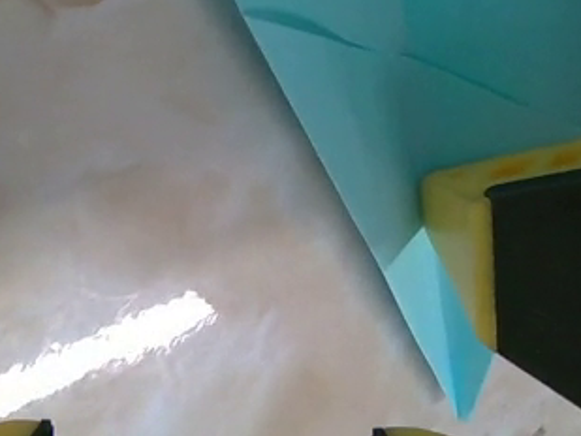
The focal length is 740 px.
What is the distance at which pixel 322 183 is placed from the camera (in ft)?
0.56

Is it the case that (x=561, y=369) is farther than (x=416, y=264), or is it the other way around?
(x=416, y=264)

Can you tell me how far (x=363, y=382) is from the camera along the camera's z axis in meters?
0.19

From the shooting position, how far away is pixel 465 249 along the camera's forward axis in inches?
6.06

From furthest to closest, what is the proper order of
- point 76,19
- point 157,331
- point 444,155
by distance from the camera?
point 444,155 → point 157,331 → point 76,19

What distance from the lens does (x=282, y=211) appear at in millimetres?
163

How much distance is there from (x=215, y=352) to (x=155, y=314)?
1.8 centimetres

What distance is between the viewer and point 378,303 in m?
0.19

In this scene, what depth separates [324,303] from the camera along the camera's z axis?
17.7cm

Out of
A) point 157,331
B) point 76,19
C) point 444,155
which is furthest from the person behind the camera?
point 444,155

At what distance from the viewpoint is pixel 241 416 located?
166 millimetres

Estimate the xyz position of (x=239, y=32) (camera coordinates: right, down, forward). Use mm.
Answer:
(-10, -37, 147)

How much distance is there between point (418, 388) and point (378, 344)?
0.02m

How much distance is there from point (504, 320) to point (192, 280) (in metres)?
0.06

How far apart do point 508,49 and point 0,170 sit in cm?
11.0

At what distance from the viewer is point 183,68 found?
14.0 cm

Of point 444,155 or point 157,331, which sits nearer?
point 157,331

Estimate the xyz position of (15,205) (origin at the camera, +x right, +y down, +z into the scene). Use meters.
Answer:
(-0.047, -0.002, 0.122)

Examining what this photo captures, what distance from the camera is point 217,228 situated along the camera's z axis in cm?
15.2

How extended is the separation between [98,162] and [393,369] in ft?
0.34

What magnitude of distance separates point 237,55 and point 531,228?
6.5 centimetres

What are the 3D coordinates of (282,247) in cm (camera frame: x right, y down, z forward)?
(-0.2, 0.6, 16.5)

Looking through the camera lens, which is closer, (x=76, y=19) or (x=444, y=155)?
(x=76, y=19)
